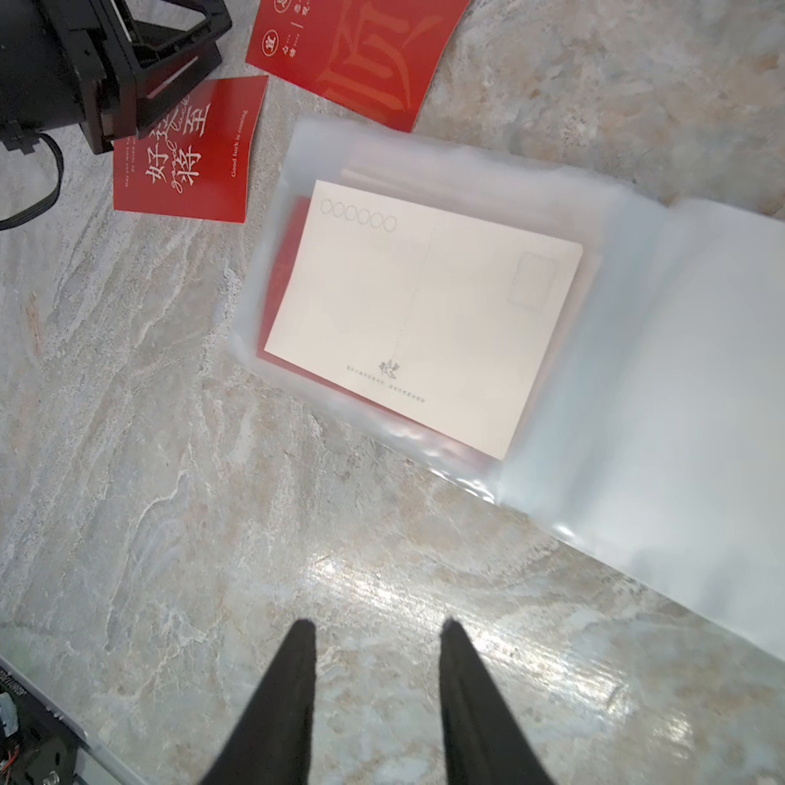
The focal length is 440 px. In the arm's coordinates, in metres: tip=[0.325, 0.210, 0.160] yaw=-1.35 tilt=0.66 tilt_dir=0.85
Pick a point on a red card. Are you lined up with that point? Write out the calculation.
Red card: pixel (178, 170)
Where the gripper would land if lowered straight down: (505, 510)
Gap right in the image ≈ -0.233 m
Gap up in the image ≈ 0.216 m
Image right, in the arm's axes = (cos(yaw), sin(yaw)) = (cos(-1.35), sin(-1.35)) = (0.219, -0.976)
Image up, in the arm's axes = (-sin(yaw), cos(yaw)) = (0.976, 0.219)
Move = gap right · image right + gap up · image up = -0.233 · (0.219, -0.976) + 0.216 · (0.976, 0.219) = (0.160, 0.275) m
Target = tip + move = (0.325, 0.210) + (0.160, 0.275) = (0.485, 0.485) m
Distance to move = √(0.160² + 0.275²) = 0.318 m
Lined up (within 0.02 m)? 0.318 ≥ 0.02, so no
